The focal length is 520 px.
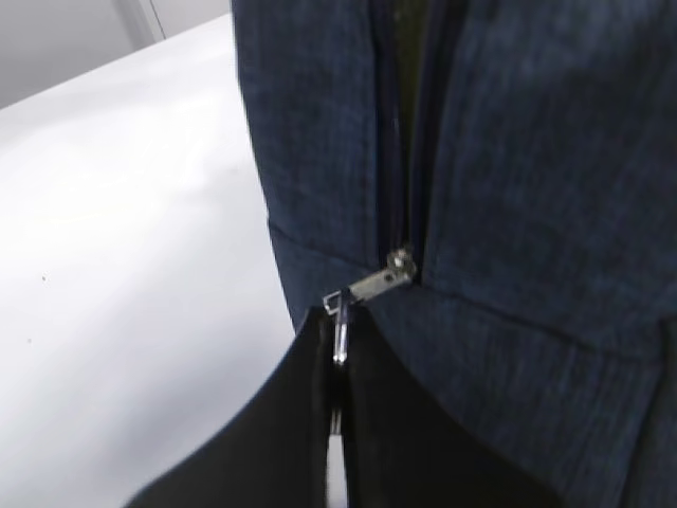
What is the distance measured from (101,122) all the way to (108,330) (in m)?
0.29

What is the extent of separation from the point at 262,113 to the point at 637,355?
0.09 metres

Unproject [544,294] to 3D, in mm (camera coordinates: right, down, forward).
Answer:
(37, 11, 96)

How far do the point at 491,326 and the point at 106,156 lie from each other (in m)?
0.39

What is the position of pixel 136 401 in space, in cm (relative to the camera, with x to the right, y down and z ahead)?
(-8.6, 7.1, 22.1)

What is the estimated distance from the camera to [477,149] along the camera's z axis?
0.09 meters

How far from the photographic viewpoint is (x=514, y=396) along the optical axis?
0.12m

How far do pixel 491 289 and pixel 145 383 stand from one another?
179 mm

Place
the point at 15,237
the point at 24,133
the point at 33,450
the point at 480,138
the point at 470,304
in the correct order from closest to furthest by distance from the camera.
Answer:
the point at 480,138, the point at 470,304, the point at 33,450, the point at 15,237, the point at 24,133

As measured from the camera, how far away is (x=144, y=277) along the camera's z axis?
0.29m

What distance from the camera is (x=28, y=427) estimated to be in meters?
0.22

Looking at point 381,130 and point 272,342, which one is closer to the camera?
point 381,130

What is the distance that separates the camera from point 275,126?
117 millimetres

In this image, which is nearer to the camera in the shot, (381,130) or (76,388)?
(381,130)

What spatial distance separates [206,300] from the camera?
263mm

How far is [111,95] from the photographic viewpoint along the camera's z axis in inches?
21.29

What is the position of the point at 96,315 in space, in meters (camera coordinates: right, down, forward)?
(-0.126, 0.042, 0.270)

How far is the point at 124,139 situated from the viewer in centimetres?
44.4

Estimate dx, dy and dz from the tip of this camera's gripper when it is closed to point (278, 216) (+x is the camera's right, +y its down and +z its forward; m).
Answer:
(-0.015, -0.030, 0.015)

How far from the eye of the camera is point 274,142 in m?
0.12

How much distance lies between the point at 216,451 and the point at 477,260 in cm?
5.8

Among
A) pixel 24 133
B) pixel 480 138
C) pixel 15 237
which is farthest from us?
pixel 24 133

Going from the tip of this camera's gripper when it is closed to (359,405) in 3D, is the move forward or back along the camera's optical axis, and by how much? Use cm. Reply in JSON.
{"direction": "back", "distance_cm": 4.2}

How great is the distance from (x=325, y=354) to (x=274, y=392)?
0.01 metres

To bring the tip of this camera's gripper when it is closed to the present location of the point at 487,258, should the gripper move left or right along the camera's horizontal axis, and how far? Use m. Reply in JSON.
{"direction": "right", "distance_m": 0.029}

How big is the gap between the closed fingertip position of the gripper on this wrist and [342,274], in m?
0.02

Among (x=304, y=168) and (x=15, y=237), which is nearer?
(x=304, y=168)
